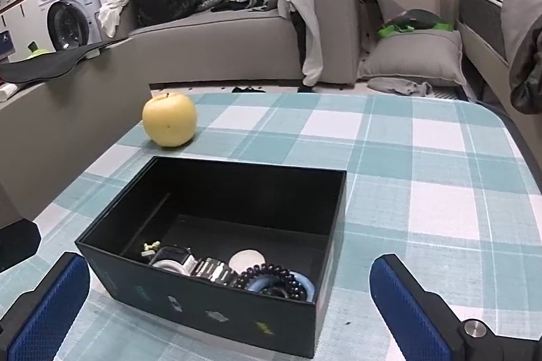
In the real world, how wide is the yellow apple, in millimeters?
Answer:
Approx. 72 mm.
For the black box and the yellow apple, which is farther from the camera?
Answer:
The yellow apple.
